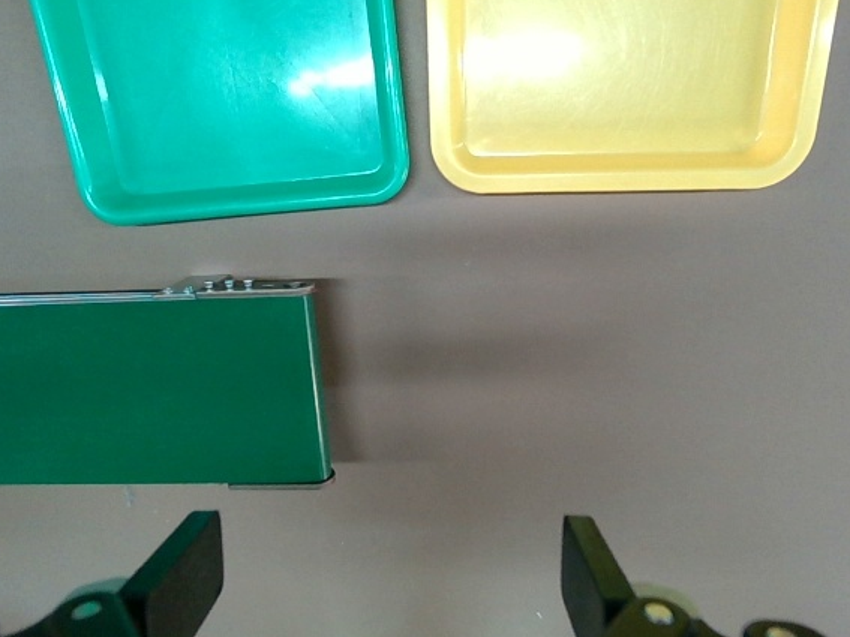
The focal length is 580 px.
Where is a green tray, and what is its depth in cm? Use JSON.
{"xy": [227, 84], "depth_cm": 43.1}
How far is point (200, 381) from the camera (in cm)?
42.8
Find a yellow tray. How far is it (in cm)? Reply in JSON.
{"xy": [586, 72], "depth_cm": 41.5}
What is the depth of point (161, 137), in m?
0.445
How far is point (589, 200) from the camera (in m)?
0.441
